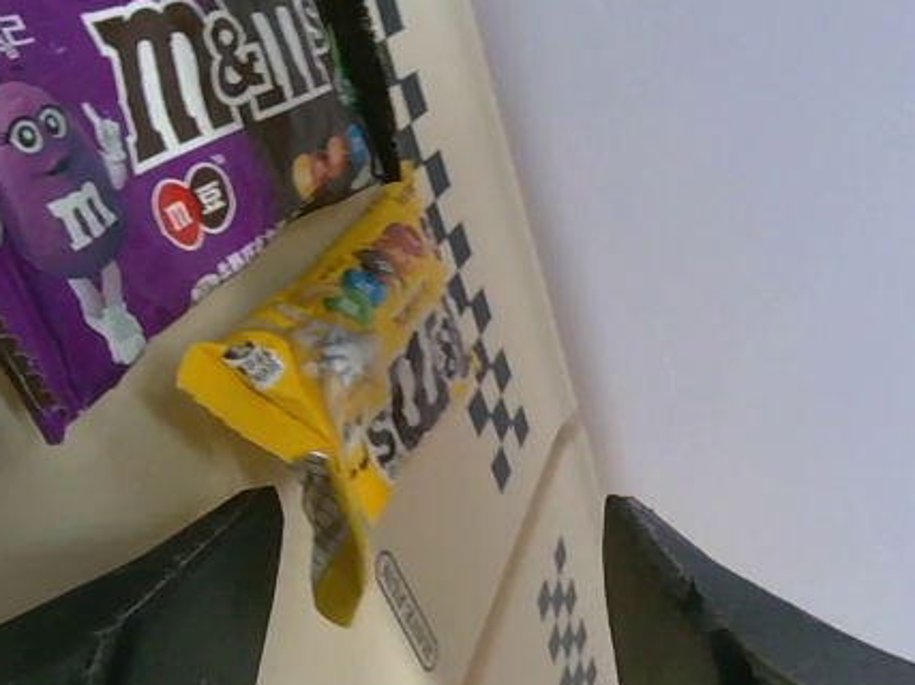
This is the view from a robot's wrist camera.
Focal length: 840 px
Q1. Toward which side of the photo does the purple bag located at (108, 123) have to be moved to sit in line with the gripper? Format: JSON
A1. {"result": "right"}

Q2. In terms of the image's left and right, which way does the purple bag located at (108, 123) go to reach the yellow bag located at (350, 362)? Format: JSON
A2. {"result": "right"}

Q3. Looking at this image, if the gripper moves 5 centimeters forward, will the fingertips stop short of the purple bag located at (108, 123)? Format: JSON
A3. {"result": false}

Q4. For moving the yellow bag located at (350, 362) to the purple bag located at (108, 123), state the direction in the image: up or down. Format: JSON
A4. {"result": "up"}

